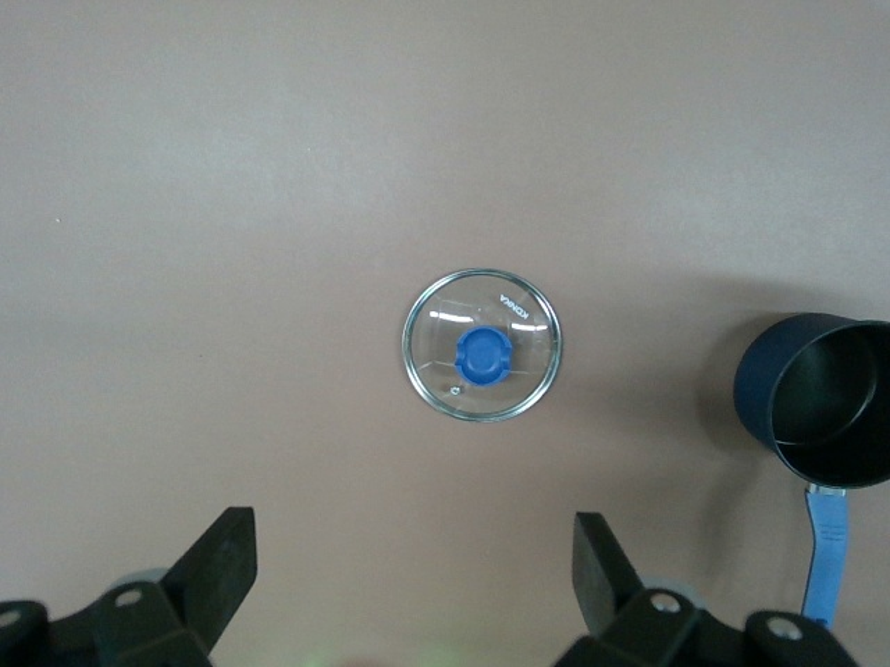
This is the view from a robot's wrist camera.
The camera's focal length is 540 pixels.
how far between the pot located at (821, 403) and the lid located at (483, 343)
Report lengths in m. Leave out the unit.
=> 0.378
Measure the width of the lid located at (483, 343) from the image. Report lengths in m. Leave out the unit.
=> 0.174
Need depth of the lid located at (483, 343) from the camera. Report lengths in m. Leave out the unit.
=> 0.533
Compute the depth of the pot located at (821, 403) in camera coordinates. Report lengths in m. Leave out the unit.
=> 0.579
